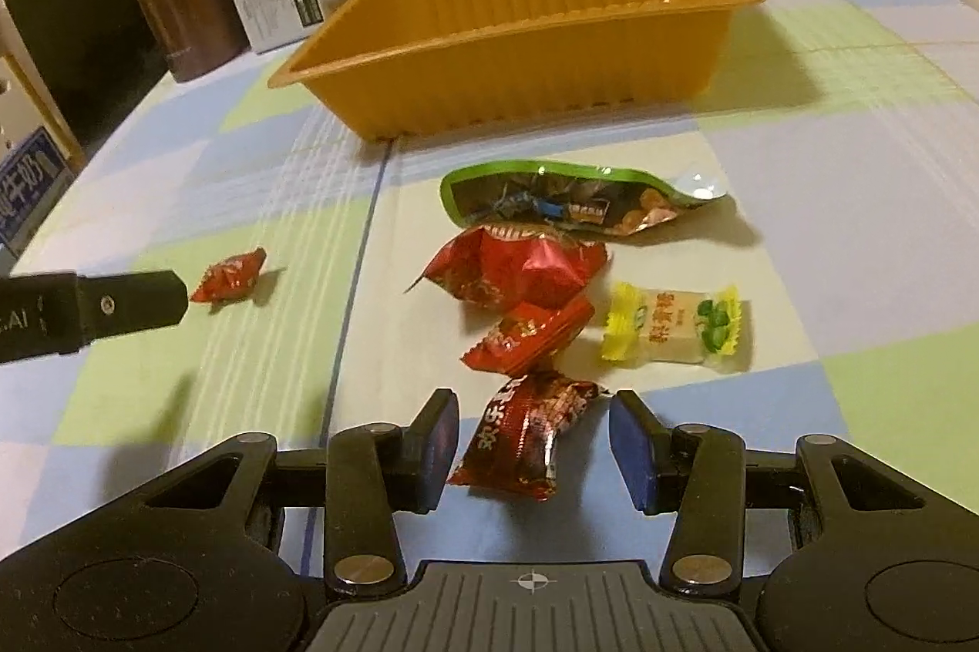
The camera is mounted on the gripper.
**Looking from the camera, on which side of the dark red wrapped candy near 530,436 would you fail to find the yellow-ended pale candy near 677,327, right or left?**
left

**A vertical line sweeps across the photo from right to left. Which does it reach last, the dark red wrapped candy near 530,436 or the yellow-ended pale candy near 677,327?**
the dark red wrapped candy

